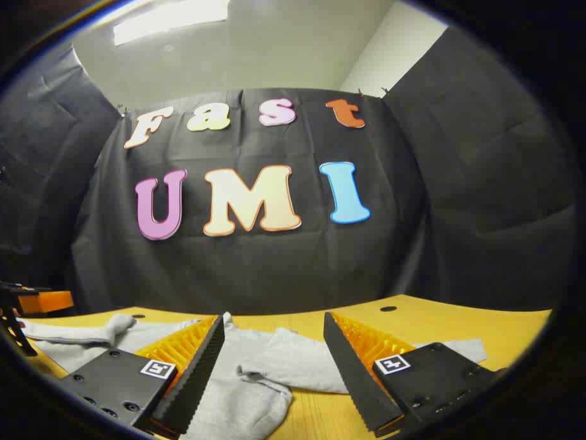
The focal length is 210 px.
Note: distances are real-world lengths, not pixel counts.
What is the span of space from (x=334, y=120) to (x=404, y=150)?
0.44 m

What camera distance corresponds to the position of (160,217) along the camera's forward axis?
28.68 inches

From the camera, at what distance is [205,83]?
1671 millimetres

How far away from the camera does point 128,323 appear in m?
0.36

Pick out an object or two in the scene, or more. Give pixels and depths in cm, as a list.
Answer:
- sleeve [304,368]: 25.0 cm

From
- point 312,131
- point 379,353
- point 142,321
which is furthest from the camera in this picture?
point 312,131

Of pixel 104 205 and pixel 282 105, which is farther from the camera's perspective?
pixel 282 105

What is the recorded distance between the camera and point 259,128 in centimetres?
91.9

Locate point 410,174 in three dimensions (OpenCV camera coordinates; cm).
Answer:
(62.6, -27.5, 92.7)

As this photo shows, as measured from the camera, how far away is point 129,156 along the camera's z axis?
0.78m

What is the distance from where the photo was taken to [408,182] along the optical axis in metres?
0.91

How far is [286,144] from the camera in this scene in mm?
909

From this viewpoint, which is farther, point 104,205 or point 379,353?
point 104,205

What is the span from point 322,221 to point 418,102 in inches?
40.70

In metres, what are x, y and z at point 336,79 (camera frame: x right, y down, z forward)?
(0.640, -2.090, 2.016)

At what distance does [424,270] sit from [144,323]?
3.816 ft

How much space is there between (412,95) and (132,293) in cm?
195.0

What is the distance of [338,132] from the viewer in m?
0.99
